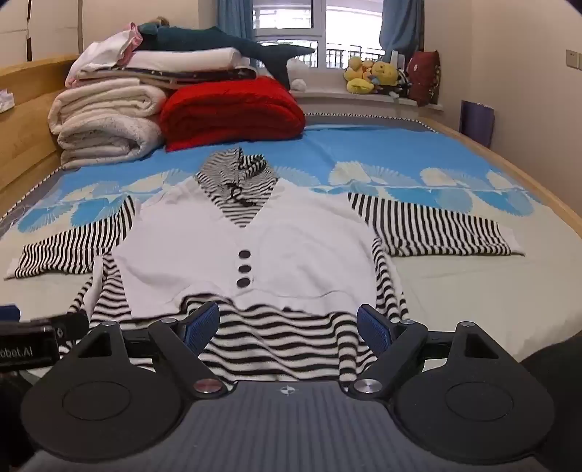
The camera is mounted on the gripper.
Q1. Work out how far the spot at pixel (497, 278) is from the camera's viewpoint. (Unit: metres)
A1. 0.379

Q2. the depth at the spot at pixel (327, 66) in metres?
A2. 1.973

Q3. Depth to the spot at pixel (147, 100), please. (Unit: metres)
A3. 0.875

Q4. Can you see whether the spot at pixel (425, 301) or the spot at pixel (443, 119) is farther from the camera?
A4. spot at pixel (443, 119)

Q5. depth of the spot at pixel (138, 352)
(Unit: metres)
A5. 0.077

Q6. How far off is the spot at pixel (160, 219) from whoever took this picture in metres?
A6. 0.533

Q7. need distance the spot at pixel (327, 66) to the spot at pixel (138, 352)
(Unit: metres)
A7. 2.477

